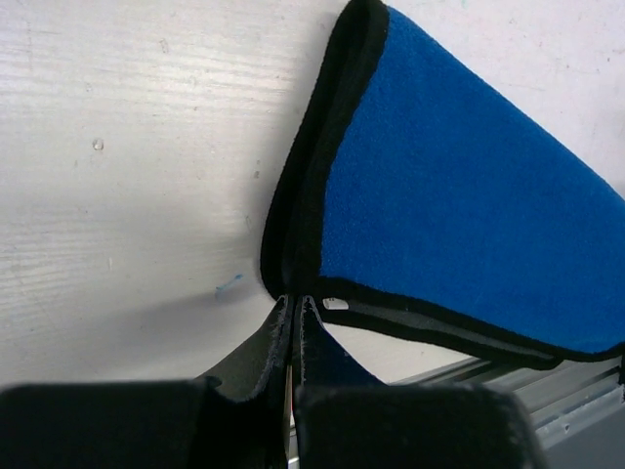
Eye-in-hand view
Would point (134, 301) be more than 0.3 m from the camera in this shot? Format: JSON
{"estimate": false}

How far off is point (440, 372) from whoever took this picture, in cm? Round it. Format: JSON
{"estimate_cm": 26}

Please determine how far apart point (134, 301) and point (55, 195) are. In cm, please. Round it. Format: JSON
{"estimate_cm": 5}

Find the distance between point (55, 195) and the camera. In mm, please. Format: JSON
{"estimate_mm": 144}

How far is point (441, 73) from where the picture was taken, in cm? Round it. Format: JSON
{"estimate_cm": 17}

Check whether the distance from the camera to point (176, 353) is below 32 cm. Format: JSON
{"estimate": true}

